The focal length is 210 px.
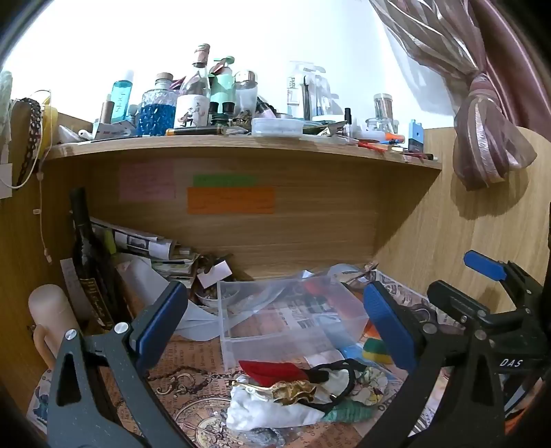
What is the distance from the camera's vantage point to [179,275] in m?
0.372

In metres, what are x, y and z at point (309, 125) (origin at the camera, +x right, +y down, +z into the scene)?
(0.051, -0.147, 0.294)

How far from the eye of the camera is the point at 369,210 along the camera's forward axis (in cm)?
57.6

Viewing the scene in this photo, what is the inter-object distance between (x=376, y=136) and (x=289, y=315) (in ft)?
1.319

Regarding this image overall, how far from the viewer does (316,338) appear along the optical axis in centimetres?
29.7

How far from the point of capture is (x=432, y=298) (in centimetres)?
11.5

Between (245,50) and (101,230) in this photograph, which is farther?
(245,50)

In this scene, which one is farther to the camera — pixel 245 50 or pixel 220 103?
pixel 245 50

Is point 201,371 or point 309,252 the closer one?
point 201,371

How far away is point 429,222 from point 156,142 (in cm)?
54.5

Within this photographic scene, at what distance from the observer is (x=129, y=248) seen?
319 mm

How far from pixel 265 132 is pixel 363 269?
1.736 feet

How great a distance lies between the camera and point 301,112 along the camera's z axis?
425 millimetres

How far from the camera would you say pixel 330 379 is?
0.220 m

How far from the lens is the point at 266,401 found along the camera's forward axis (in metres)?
0.151

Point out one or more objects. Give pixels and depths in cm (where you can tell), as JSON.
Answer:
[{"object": "wooden shelf", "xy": [241, 148], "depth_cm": 26.9}, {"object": "floral scrunchie", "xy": [370, 386], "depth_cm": 21.0}, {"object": "desk", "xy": [193, 407]}, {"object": "dark wine bottle", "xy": [90, 262]}, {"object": "clear plastic box", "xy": [286, 321]}, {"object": "white cloth", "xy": [255, 410]}]

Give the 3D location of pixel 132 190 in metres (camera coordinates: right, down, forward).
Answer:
(-0.337, -0.076, 0.411)

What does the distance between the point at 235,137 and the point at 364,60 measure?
0.575 metres
